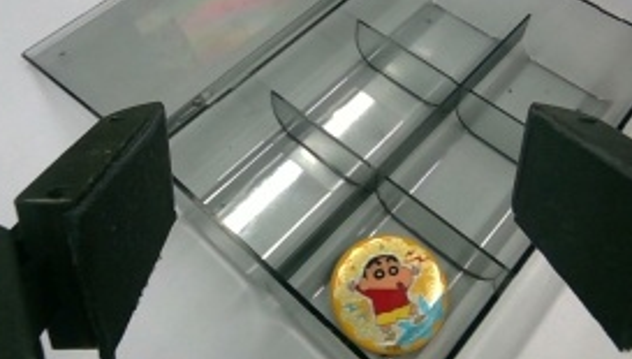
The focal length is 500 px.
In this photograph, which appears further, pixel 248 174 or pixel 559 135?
pixel 248 174

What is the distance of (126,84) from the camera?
253mm

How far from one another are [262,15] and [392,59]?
0.08m

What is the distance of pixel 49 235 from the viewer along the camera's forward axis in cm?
7.2

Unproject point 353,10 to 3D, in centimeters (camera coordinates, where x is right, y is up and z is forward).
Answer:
(1.7, 7.9, 23.2)

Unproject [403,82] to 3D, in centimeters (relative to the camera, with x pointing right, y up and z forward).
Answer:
(4.4, 4.9, 25.0)

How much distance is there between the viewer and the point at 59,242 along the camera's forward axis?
7.2cm

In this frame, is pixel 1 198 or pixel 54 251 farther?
pixel 1 198

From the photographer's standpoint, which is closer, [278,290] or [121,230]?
[121,230]

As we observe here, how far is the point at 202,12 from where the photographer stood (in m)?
0.28

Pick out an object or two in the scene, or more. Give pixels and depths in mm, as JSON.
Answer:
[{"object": "round gold cartoon badge", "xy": [387, 292], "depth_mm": 190}]

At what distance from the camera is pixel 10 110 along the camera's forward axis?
9.66 inches

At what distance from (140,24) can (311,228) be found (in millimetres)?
155

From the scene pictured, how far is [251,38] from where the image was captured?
0.27 m

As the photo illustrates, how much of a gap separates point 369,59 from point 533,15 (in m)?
0.08

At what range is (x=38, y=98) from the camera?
24.9 centimetres

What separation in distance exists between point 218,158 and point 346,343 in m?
0.11

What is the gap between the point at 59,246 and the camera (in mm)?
72
